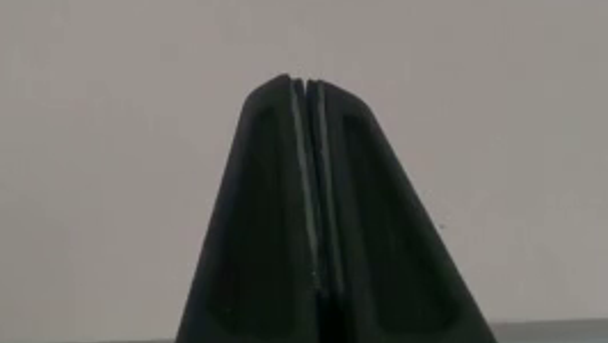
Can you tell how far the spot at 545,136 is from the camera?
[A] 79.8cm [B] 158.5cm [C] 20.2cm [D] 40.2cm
D
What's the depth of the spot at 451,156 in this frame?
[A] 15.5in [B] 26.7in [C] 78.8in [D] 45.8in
A
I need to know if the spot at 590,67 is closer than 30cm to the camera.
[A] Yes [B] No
B
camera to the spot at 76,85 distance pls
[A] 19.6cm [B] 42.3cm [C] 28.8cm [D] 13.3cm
B
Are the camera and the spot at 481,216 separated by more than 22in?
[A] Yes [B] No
B
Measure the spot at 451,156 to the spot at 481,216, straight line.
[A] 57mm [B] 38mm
B
